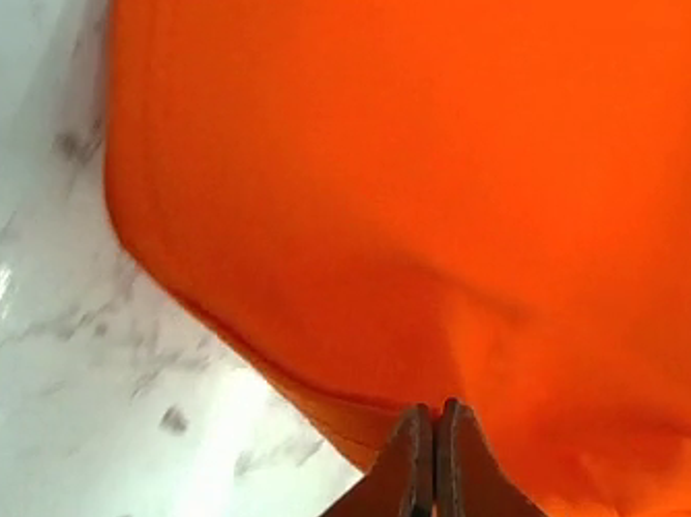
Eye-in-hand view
**Is it more than 45 centimetres from the camera to point <534, 106>?**
No

**Is it more than 85 centimetres from the camera to point <642, 32>?**
No

**Is it more than 48 centimetres from the camera to point <487, 56>?**
No

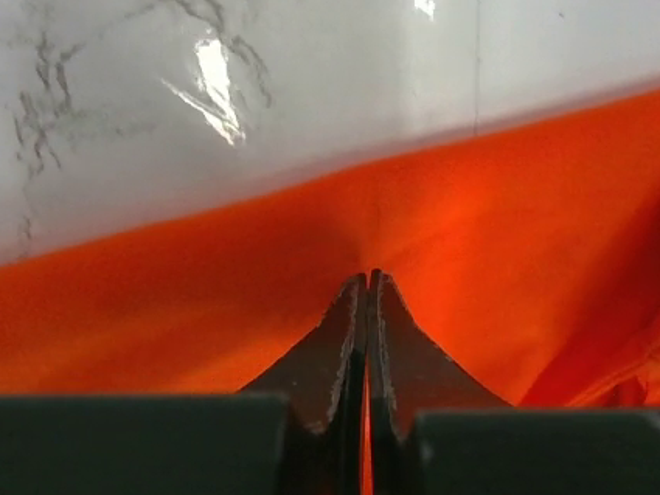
**Is it more than 5 centimetres from the camera to point <11, 348>?**
Yes

**Is it more than 40 centimetres from the camera to point <519, 326>?**
No

**Is it more than 20 centimetres from the camera to point <218, 373>?**
No

